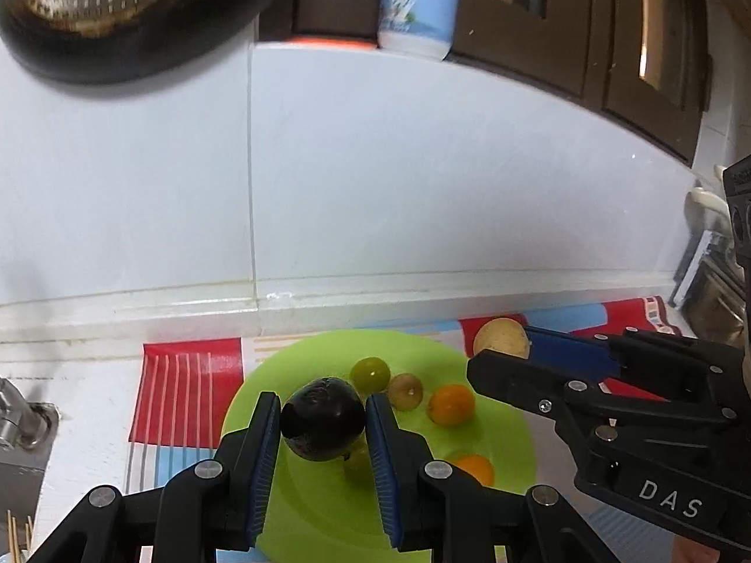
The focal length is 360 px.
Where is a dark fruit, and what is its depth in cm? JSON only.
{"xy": [325, 416], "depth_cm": 11.1}
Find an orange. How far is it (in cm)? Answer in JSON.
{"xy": [451, 406], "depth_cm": 24.3}
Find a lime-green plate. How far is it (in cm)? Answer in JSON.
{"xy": [321, 533], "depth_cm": 18.3}
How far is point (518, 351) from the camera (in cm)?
14.1
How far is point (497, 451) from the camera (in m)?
0.226
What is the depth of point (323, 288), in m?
0.312
